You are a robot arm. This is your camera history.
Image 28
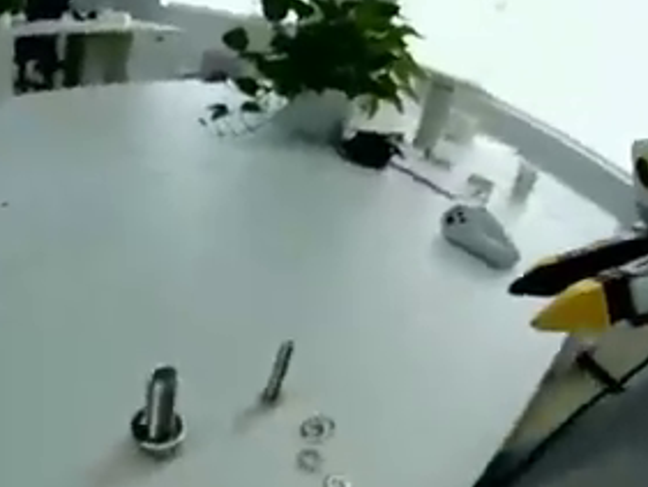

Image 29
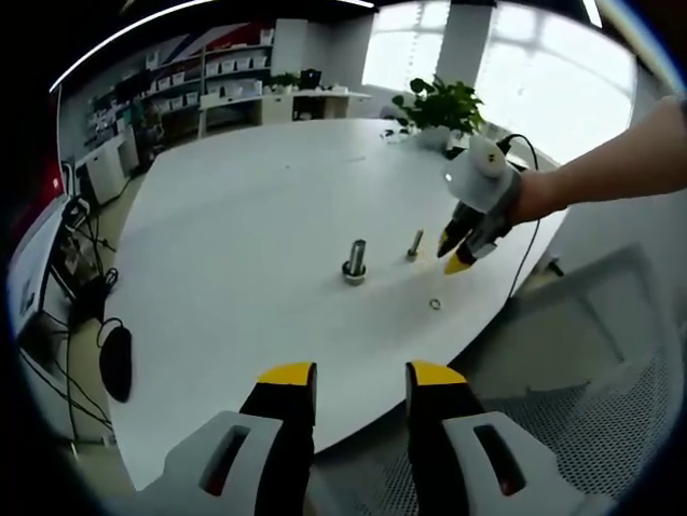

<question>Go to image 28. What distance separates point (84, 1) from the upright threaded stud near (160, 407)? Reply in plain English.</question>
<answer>Approximately 213.9 inches.</answer>
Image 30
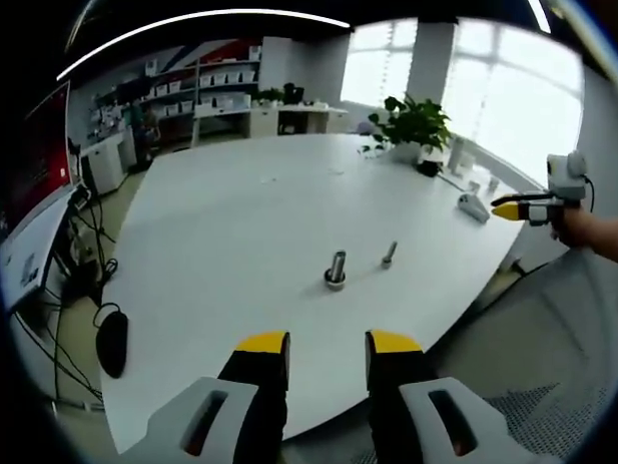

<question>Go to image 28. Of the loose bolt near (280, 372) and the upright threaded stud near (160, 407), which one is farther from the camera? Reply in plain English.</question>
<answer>That would be the loose bolt.</answer>
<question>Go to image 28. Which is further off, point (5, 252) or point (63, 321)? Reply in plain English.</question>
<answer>Point (5, 252) is further.</answer>
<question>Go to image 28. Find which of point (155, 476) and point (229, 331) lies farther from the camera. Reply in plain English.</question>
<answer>Point (229, 331) is more distant.</answer>
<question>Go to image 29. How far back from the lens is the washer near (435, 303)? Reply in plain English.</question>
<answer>Its depth is about 12.5 inches.</answer>
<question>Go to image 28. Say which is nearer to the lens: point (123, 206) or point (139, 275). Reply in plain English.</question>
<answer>The closer one is point (139, 275).</answer>
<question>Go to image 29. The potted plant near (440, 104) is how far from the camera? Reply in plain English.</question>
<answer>That's 29.4 inches.</answer>
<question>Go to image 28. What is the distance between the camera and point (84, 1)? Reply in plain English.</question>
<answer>170.7 inches.</answer>
